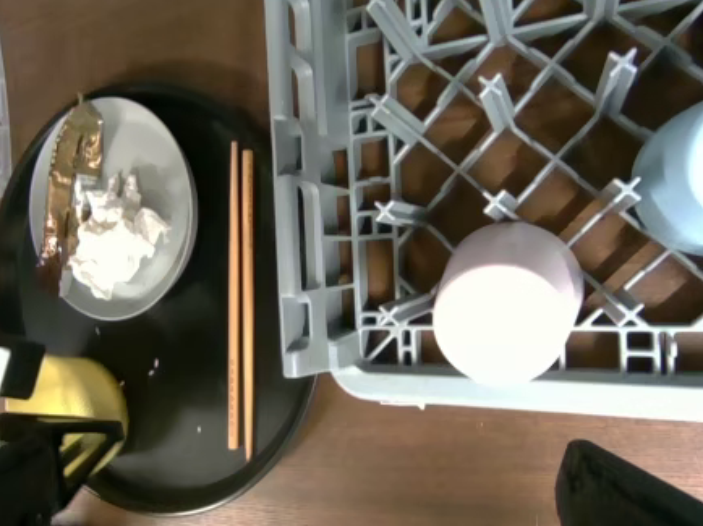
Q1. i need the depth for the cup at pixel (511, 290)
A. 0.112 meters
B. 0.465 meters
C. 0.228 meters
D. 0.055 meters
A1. C.

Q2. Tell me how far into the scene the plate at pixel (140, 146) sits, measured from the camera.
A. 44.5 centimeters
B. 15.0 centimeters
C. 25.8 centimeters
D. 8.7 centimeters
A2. A.

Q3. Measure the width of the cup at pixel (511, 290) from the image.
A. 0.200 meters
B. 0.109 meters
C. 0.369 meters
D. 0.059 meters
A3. D.

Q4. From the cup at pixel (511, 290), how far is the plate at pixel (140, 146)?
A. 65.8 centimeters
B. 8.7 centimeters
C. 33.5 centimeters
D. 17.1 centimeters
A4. C.

